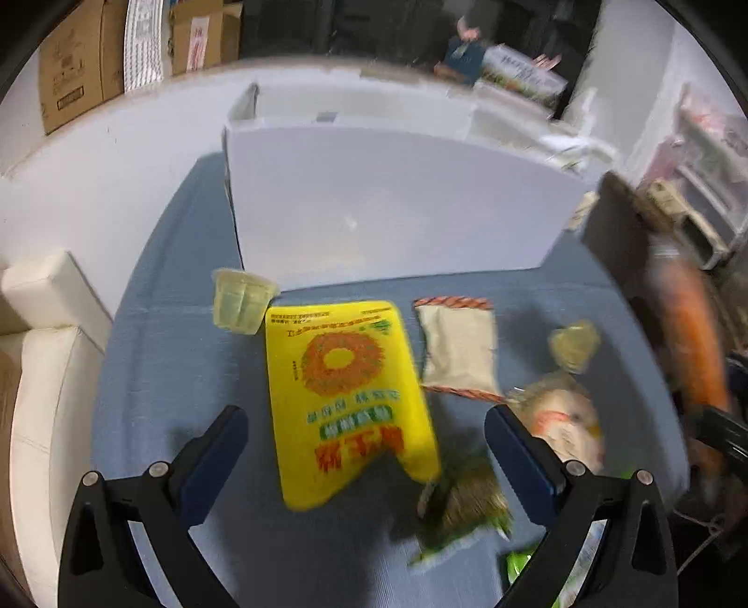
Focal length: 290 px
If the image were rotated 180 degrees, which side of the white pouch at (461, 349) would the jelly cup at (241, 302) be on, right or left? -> Right
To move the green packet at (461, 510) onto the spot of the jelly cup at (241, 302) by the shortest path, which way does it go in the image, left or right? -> Left
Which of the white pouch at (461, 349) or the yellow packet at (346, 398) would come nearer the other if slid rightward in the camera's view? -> The yellow packet
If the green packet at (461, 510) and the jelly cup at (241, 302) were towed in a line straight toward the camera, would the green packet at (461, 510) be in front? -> Yes
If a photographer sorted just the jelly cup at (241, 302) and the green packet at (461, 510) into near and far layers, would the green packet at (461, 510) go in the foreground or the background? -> The foreground
